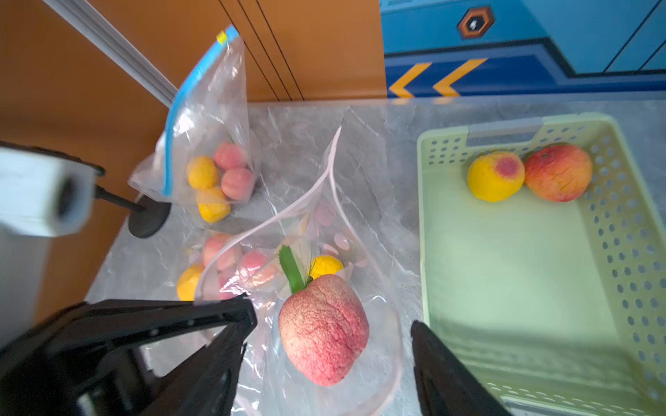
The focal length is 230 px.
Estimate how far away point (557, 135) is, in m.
0.300
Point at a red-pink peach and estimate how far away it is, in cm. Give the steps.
Position in the image: (324, 331)
Edges: (288, 358), (361, 305)
Apparent size = sqrt((361 - 288)^2 + (358 - 305)^2) = 90 px
Physical size: about 6.0 cm
Distance = focal length * physical size / apparent size = 230 * 6.0 / 90 = 15.3 cm
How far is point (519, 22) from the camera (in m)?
0.328
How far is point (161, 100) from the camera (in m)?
0.674
